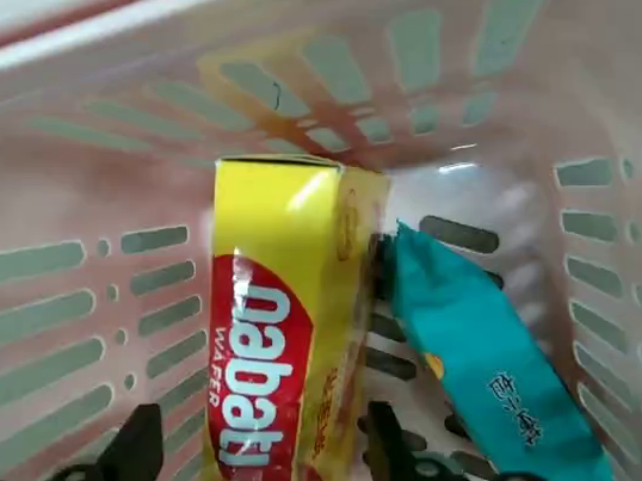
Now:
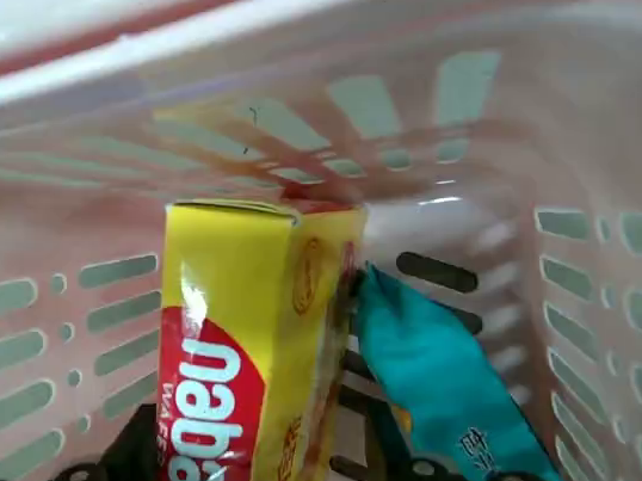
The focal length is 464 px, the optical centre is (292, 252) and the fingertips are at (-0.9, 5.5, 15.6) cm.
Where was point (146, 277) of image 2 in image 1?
[178, 247]
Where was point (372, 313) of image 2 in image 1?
[402, 267]
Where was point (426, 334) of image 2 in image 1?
[456, 285]
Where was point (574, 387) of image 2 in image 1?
[597, 330]
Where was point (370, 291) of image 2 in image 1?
[400, 247]
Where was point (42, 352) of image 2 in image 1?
[92, 311]
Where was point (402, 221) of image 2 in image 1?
[424, 187]
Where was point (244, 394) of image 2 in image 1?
[294, 334]
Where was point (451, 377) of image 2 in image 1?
[480, 326]
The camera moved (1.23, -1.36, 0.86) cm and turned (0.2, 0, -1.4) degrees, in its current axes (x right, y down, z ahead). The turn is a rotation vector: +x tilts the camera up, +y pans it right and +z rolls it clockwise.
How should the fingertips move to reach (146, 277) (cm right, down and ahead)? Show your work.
Same point in image 1: (178, 247)
Lens distortion: small
With the camera's turn undone = (178, 247) rotated by (-0.2, 0, 1.4) degrees = (178, 246)
Disparity in x = 178 - 146 = 32 px
Pixels from centre = 178 - 292 = -114 px
Depth = (focal length * move right - pixels from centre * move ahead) / disparity = (464 * 1.23 - (-114) * 0.86) / 32 = (570.72 - (-98.04)) / 32 = 668.76 / 32 = 20.9 cm
Right of the camera = (x - centre x) * depth / focal length = (146 - 292) * 20.9 / 464 = -6.6 cm
Down from the camera = (y - centre y) * depth / focal length = (277 - 252) * 20.9 / 464 = 1.1 cm
From the fingertips = (right, down, depth) - fingertips = (-6.6, 1.1, 20.9) - (-0.9, 5.5, 15.6) = (-5.7, -4.4, 5.3) cm
If I closed now, would that point be between the fingertips? no
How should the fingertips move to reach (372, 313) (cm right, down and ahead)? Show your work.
Same point in image 1: (402, 267)
Lens distortion: small
With the camera's turn undone = (402, 267) rotated by (-0.2, 0, 1.4) degrees = (402, 271)
Disparity in y = 271 - 313 = -42 px
Pixels from centre = 271 - 252 = 19 px
Depth = (focal length * move down - pixels from centre * move ahead) / disparity = (464 * (-1.36) - 19 * 0.86) / (-42) = (-631.04 - 16.34) / (-42) = -647.38 / (-42) = 15.4 cm
Right of the camera = (x - centre x) * depth / focal length = (372 - 292) * 15.4 / 464 = 2.7 cm
Down from the camera = (y - centre y) * depth / focal length = (313 - 252) * 15.4 / 464 = 2.0 cm
From the fingertips = (right, down, depth) - fingertips = (2.7, 2.0, 15.4) - (-0.9, 5.5, 15.6) = (3.6, -3.5, -0.2) cm
If I closed now, would that point be between the fingertips? no
